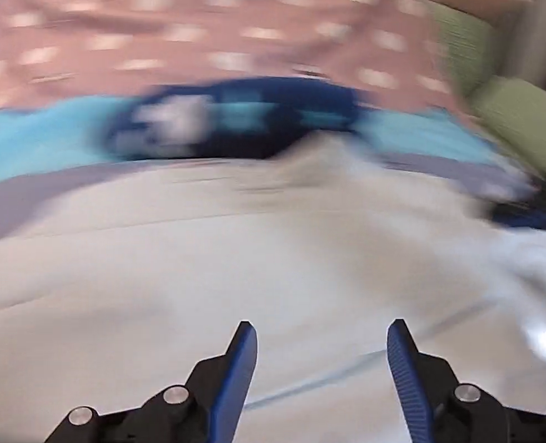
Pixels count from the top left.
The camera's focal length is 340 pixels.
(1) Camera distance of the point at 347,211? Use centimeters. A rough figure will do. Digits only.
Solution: 29
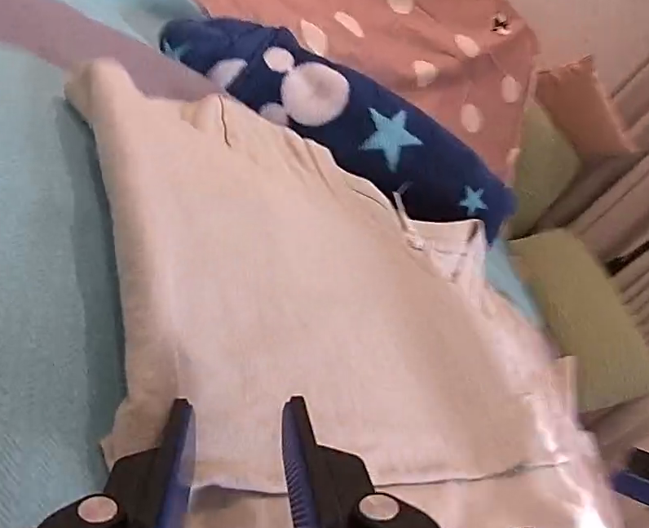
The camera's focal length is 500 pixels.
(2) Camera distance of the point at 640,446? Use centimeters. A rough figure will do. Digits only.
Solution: 111
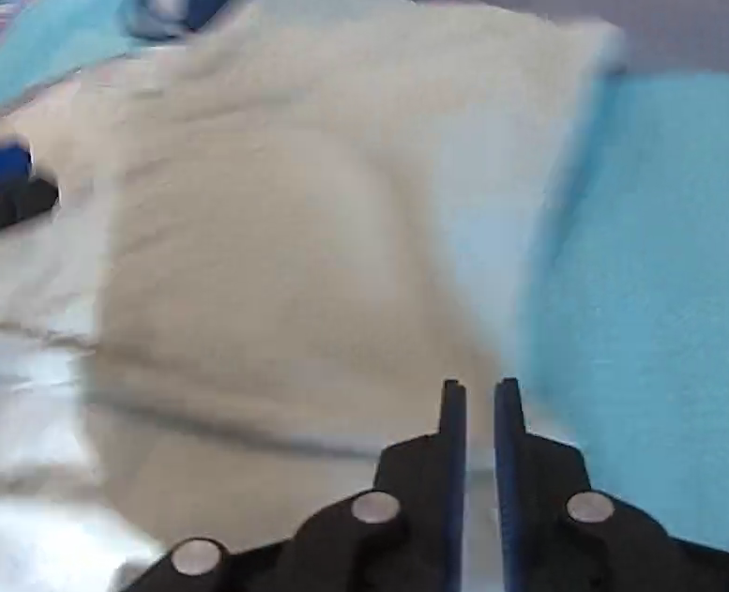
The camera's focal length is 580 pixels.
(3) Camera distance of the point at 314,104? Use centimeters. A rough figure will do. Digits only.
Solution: 23
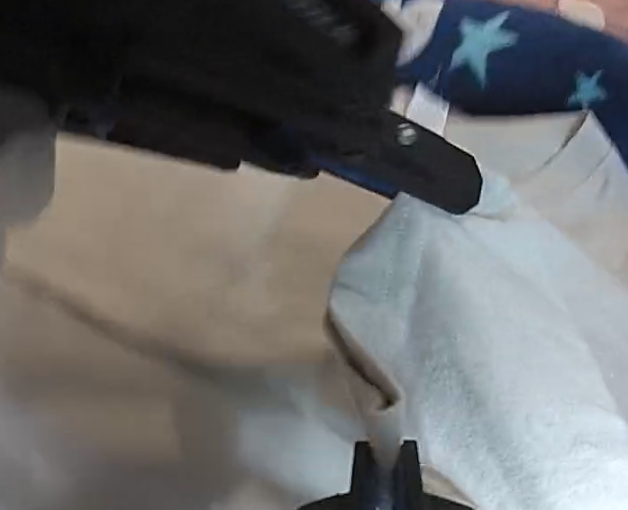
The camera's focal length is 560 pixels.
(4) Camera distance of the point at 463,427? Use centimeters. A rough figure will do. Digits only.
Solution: 15
